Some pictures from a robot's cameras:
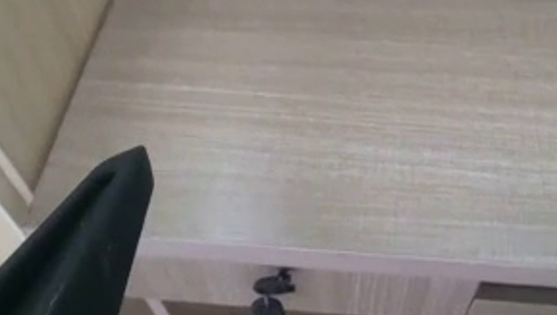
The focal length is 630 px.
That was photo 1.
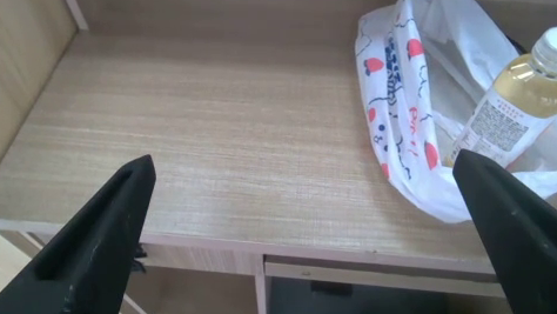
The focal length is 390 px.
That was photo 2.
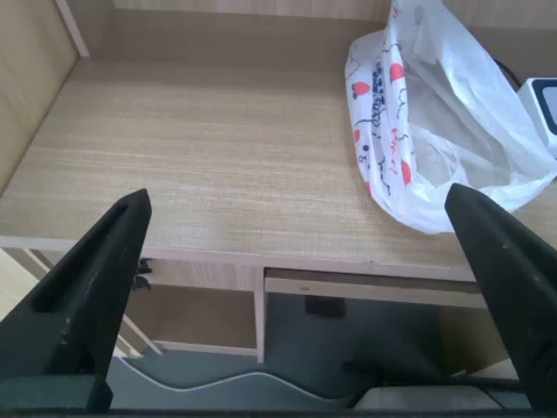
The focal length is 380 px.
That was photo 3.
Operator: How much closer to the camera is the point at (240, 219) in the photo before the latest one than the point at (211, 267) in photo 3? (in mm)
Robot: 66 millimetres.
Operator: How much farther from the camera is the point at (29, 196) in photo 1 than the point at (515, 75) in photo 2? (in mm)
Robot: 103 millimetres.
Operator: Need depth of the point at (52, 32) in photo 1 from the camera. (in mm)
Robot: 480 millimetres.
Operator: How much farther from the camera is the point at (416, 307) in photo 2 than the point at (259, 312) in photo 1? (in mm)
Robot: 575 millimetres.
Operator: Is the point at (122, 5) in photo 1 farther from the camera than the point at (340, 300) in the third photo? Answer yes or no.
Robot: No.
